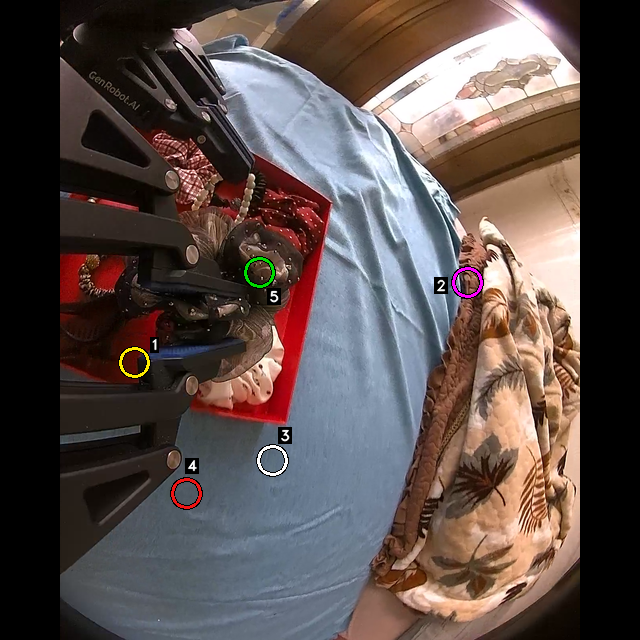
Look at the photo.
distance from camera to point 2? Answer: About 19 inches
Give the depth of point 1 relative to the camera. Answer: About 6 inches
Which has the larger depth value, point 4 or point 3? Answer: Point 3
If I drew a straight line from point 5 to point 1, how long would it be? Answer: About 5 inches
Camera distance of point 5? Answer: About 5 inches
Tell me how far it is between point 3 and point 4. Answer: About 4 inches
